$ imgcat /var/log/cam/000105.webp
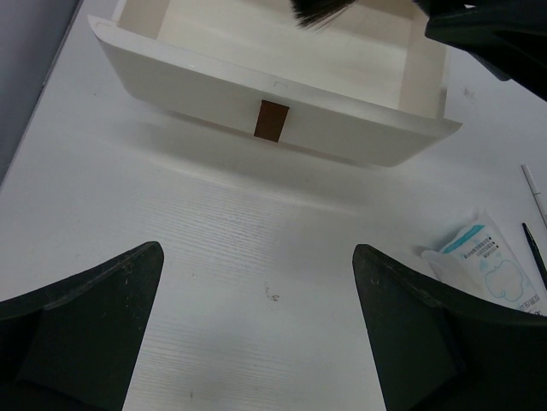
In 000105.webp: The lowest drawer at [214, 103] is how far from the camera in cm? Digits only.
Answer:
26.0
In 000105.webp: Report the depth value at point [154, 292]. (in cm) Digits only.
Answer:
14.2
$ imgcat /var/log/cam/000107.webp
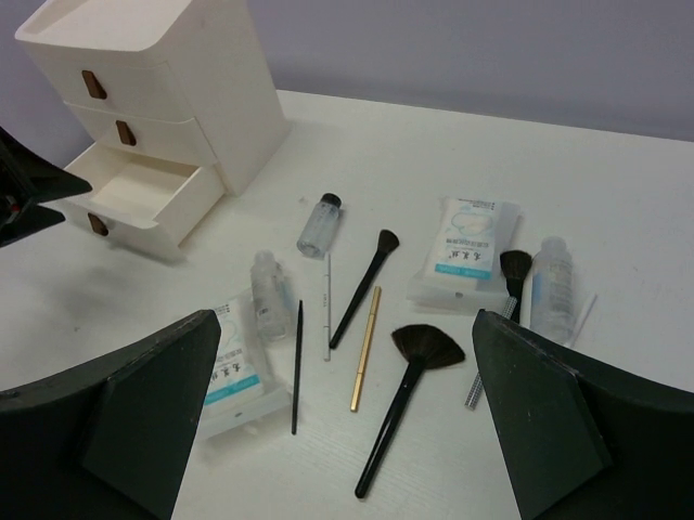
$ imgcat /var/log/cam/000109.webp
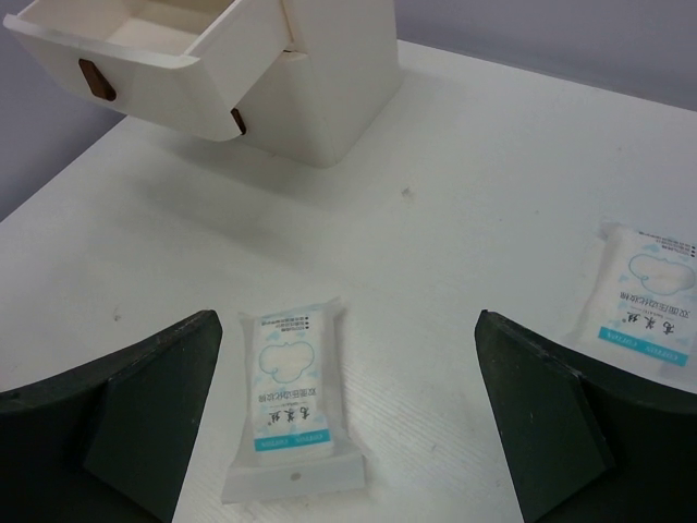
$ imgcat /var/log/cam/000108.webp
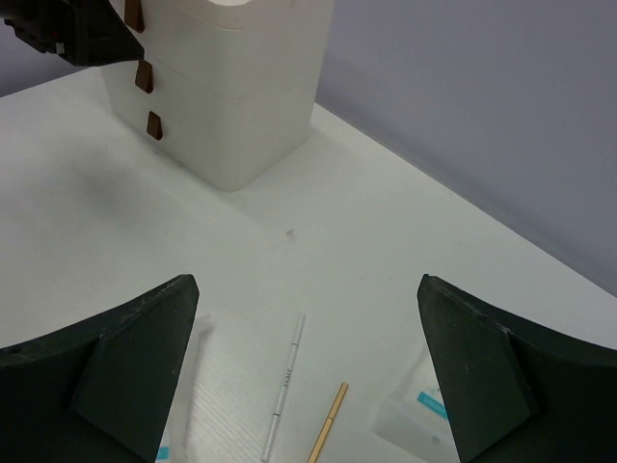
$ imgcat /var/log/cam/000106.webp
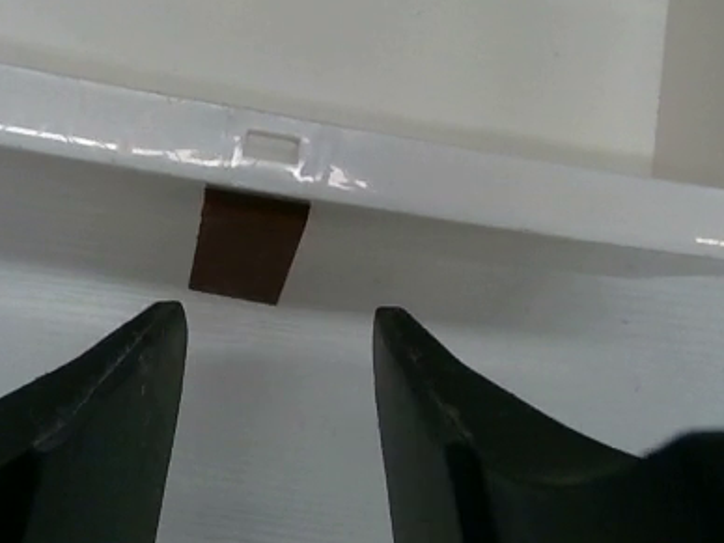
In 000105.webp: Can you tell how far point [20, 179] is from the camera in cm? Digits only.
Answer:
32.6
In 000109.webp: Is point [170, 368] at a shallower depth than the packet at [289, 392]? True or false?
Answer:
True
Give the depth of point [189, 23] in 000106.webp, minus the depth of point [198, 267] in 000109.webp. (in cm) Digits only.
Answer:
-30.8
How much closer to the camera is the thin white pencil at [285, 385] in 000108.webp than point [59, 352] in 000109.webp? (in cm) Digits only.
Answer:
7.9
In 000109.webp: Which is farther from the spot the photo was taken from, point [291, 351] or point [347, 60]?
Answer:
point [347, 60]
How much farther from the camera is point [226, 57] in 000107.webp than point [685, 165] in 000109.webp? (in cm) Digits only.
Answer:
11.6
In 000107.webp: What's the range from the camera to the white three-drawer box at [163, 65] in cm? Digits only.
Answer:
48.8
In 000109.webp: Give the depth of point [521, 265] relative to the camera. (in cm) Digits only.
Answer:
42.2
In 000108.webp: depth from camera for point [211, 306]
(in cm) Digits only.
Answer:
42.5
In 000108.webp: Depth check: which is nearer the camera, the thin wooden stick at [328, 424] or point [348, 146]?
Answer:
thin wooden stick at [328, 424]
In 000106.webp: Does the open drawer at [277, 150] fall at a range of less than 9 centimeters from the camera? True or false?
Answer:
False
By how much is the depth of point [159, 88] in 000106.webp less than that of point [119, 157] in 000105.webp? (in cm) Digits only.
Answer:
16.2
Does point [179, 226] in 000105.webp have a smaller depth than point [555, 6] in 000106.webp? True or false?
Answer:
False
